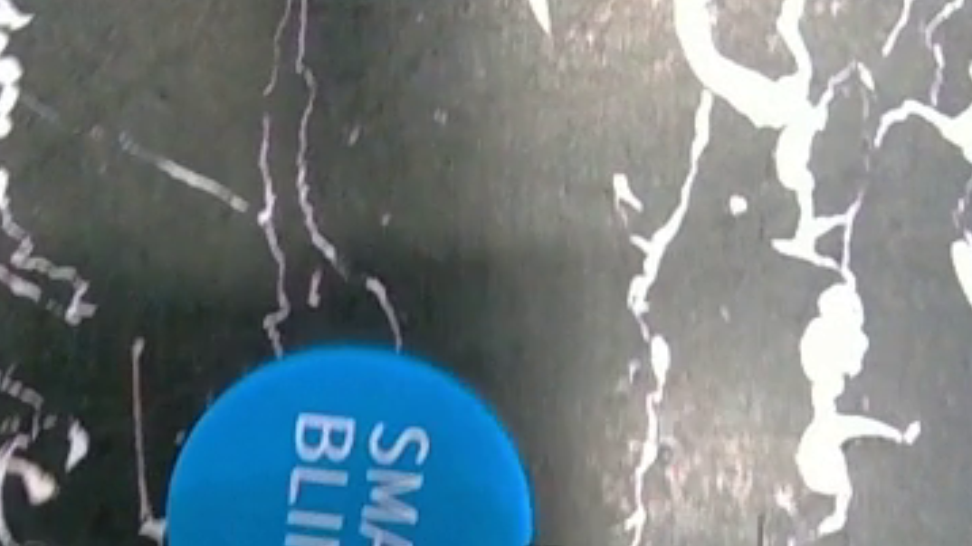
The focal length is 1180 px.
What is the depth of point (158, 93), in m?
0.149
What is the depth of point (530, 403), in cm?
16.0
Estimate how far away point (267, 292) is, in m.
0.157
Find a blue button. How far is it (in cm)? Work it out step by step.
Position in the image: (348, 487)
Endpoints: (169, 518), (533, 518)
Size in pixels = 533 - 169 = 364 px
Actual size ≈ 4.9 cm
Depth = focal length · actual size / size in pixels = 1180 · 4.9 / 364 = 15.9 cm
